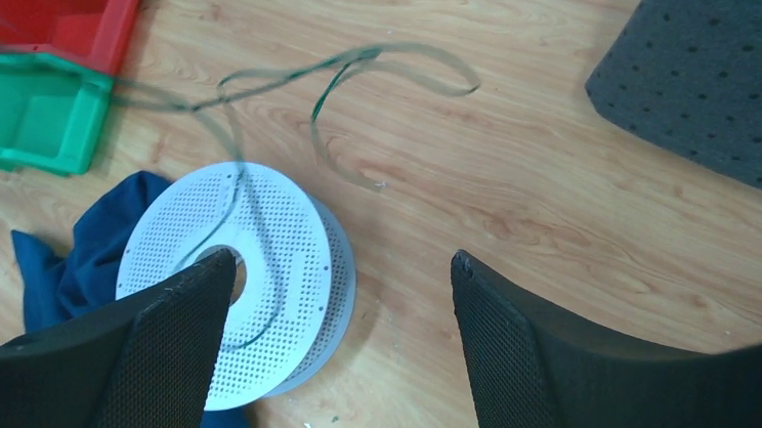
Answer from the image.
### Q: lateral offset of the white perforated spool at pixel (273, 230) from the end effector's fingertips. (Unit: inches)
2.4 inches left

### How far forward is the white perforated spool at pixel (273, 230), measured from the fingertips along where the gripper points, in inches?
5.1 inches

